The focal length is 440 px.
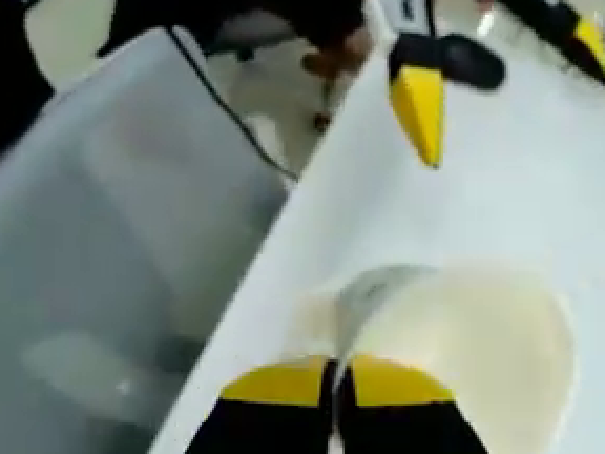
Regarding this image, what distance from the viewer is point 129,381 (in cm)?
33.0

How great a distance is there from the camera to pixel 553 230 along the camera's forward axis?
1.248 ft

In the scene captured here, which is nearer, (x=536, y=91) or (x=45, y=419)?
(x=45, y=419)

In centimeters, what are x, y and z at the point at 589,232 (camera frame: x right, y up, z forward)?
(28.3, -1.5, 37.9)

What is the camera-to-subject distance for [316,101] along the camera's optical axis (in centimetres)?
134.3

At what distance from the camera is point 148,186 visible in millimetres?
306

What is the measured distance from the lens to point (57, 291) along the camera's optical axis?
0.877 feet

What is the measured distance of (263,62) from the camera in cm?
141.7

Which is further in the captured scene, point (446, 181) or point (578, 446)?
point (446, 181)

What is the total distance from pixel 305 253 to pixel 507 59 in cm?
34.5

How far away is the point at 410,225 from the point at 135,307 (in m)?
0.24

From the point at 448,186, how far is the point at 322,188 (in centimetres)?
11.8

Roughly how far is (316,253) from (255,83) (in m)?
1.13

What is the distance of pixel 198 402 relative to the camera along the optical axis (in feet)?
1.04

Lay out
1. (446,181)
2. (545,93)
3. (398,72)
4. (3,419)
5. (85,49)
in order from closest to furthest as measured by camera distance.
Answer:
(398,72), (3,419), (446,181), (545,93), (85,49)

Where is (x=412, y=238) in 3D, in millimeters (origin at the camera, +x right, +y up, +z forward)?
(95, -11, 377)

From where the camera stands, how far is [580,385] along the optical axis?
0.32 m

